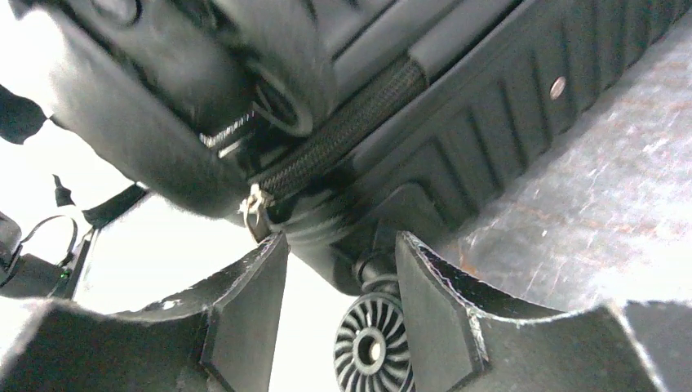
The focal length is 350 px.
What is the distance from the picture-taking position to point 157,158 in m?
0.06

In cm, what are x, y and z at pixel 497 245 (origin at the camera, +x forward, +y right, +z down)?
(20.0, 8.7, 2.7)

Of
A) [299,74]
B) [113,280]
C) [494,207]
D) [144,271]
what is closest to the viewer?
[299,74]

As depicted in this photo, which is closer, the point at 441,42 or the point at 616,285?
the point at 441,42

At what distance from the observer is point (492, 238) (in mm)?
204

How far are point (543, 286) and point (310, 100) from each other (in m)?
0.16

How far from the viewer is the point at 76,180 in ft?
1.85

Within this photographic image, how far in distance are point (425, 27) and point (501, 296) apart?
0.10 metres

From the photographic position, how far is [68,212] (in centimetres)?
62.5

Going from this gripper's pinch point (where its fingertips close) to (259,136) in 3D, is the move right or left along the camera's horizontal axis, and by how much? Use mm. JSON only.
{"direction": "left", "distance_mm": 28}

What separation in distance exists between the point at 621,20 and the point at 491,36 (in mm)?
95

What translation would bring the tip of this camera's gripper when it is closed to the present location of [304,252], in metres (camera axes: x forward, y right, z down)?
(0.029, -0.018, 0.011)

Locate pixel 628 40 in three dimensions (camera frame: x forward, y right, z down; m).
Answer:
(0.188, 0.153, -0.084)

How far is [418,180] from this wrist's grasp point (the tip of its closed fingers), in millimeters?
47

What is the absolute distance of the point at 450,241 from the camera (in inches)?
8.60

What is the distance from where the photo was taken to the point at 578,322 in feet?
0.13

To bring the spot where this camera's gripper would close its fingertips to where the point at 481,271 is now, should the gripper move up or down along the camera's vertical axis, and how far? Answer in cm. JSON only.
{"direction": "down", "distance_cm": 2.5}

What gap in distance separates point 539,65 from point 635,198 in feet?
0.28

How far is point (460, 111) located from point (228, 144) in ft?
0.32

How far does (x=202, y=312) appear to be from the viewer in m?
0.07

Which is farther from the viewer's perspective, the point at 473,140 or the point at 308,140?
the point at 473,140

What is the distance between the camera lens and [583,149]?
206mm

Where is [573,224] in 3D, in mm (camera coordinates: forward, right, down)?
(184, 120, 14)

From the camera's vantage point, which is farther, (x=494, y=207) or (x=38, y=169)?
(x=38, y=169)

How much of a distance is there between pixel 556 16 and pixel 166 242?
0.45 meters

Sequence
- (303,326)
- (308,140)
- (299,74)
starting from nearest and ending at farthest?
1. (299,74)
2. (308,140)
3. (303,326)

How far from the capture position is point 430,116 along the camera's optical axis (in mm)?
143
